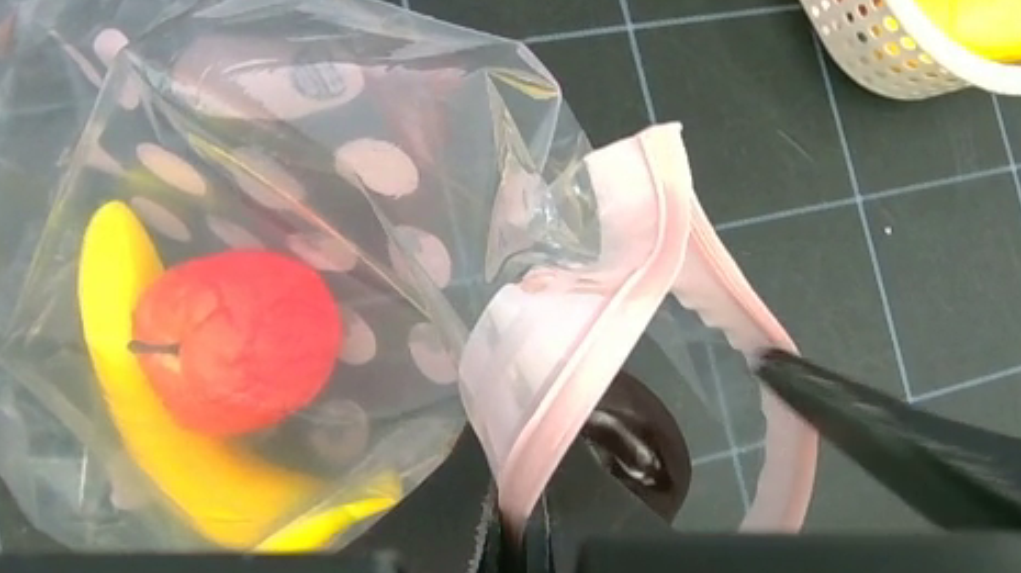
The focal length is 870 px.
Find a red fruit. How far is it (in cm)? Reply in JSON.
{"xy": [240, 328], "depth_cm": 30.4}
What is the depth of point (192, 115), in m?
0.314
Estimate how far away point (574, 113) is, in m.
0.415
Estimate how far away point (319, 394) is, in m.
0.316
